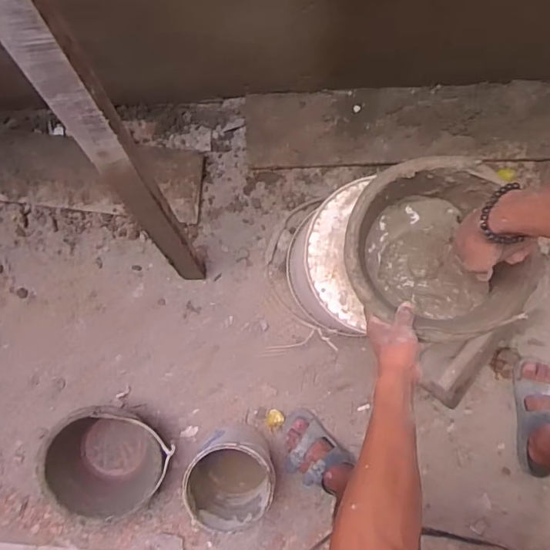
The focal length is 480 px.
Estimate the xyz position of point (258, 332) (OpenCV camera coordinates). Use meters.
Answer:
(-0.039, 0.134, 1.125)

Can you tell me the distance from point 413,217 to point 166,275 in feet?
2.08

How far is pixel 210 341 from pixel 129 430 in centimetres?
28.6

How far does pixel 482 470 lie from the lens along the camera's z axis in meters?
1.10

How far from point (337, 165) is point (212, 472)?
30.11 inches

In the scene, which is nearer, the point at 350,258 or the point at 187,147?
the point at 350,258

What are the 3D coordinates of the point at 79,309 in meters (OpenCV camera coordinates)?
(-0.464, 0.081, 1.145)

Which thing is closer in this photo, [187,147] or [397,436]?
[397,436]

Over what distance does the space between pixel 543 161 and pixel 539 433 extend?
2.012 ft

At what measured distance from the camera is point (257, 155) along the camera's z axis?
3.671ft

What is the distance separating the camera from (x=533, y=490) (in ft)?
3.60

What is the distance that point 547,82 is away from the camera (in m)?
1.09

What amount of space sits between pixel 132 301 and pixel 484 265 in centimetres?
84.0

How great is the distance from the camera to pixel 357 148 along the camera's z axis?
1125 millimetres

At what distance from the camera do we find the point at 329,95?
43.91 inches

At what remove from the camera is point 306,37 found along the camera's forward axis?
3.278ft

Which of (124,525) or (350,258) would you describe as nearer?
(350,258)

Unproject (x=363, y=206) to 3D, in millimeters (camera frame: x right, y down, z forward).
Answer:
(120, -94, 657)

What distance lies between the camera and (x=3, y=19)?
0.43m

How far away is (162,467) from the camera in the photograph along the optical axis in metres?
0.99

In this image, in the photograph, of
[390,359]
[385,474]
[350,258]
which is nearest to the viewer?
[385,474]

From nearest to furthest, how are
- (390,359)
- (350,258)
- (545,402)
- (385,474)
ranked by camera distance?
(385,474) → (390,359) → (350,258) → (545,402)

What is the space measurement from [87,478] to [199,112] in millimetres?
911
